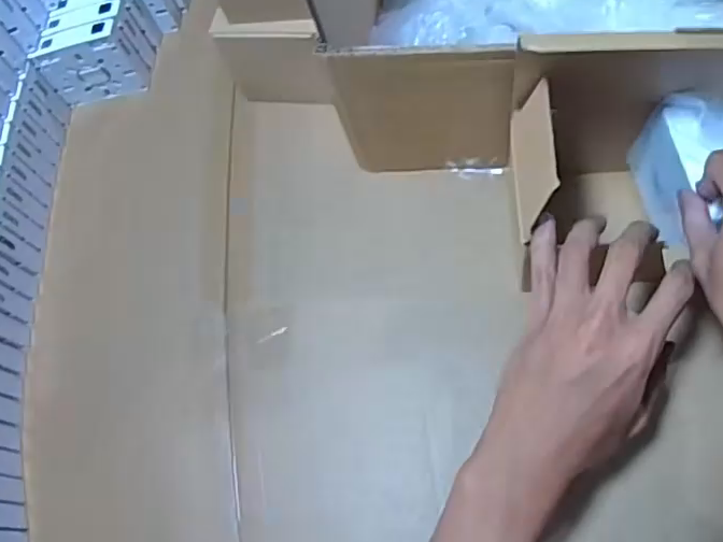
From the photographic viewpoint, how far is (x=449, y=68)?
38.2cm

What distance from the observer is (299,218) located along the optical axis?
52.4 centimetres

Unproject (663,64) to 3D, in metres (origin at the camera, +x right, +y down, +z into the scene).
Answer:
(0.178, -0.126, 0.357)

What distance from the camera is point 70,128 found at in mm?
614

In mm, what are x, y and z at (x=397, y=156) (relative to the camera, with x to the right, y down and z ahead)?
(26, -86, 495)

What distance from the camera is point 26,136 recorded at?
546mm

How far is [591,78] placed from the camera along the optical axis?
0.388m

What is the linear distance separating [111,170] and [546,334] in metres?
0.431

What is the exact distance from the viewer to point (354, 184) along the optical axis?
0.522m

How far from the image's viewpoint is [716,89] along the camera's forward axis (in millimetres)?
363

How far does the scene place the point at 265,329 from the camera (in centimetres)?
49.7

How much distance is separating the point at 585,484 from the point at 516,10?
328 mm

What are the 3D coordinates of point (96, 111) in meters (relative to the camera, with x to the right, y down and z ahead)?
(-0.274, -0.150, 0.617)

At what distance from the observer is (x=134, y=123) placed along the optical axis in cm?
59.9
